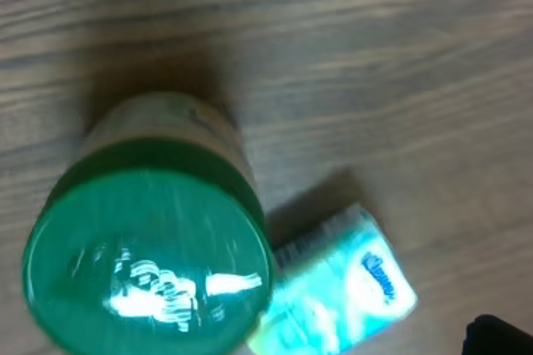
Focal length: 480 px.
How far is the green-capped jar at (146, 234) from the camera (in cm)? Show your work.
True span ≈ 6.4 cm
Endpoints: (61, 177), (261, 310)
Span in pixels = √((261 - 61)² + (310 - 177)²) = 240 px
Distance = focal length · true span / span in pixels = 480 · 6.4 / 240 = 12.8 cm
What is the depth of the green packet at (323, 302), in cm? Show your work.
True span ≈ 5.3 cm
Endpoints: (289, 244), (350, 349)
Span in pixels = √((350 - 289)² + (349 - 244)²) = 121 px
Distance = focal length · true span / span in pixels = 480 · 5.3 / 121 = 21.0 cm
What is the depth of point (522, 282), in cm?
24.2
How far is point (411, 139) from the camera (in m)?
0.208
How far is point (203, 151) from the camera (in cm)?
12.8
